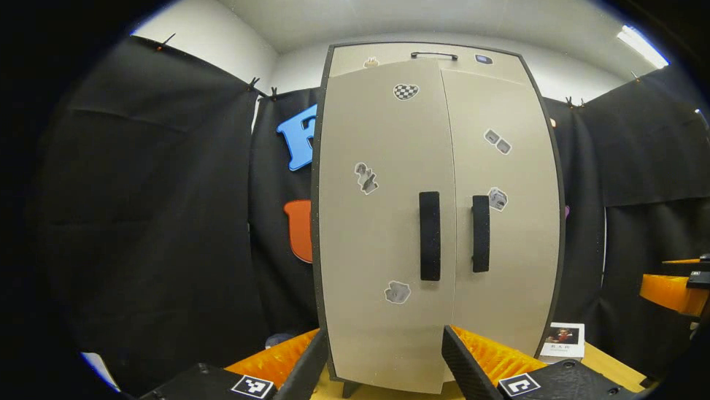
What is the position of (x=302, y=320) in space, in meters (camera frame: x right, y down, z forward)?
(-0.278, 0.651, 0.982)

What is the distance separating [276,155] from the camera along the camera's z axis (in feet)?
3.629

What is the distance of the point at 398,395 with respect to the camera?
0.394 meters

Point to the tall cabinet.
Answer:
[386,327]

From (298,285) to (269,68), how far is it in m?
2.008

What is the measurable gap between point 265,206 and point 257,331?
2.212 ft

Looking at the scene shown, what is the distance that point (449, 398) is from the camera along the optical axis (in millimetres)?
339

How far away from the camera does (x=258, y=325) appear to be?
2.918 ft

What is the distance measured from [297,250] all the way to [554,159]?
1.020 m

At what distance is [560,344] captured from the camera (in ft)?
1.010

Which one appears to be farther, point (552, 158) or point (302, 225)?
point (302, 225)

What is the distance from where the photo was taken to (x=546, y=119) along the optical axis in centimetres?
36.0

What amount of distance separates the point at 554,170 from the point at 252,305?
3.987ft

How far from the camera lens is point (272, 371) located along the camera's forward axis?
7.4cm

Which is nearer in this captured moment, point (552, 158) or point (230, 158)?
point (552, 158)

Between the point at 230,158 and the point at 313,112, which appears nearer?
the point at 230,158

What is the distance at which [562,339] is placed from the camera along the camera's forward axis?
32.3cm

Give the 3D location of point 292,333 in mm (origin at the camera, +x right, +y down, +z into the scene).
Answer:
(-346, 747, 976)
